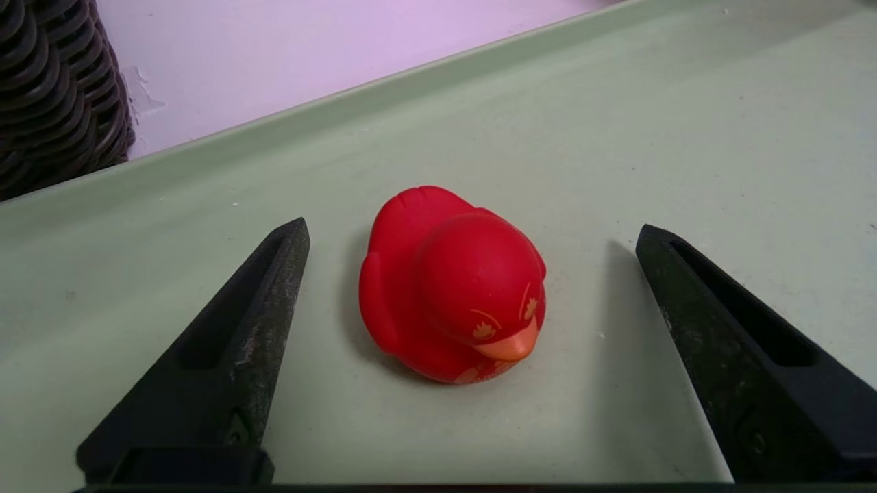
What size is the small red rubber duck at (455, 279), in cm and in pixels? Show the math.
Physical size ≈ 4.0 cm
Edge pixels: (412, 369), (489, 211)
Apparent size = √((489 − 412)² + (369 − 211)²) = 176 px
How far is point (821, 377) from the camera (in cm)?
7.1
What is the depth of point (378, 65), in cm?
18.3
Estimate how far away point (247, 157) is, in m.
0.148
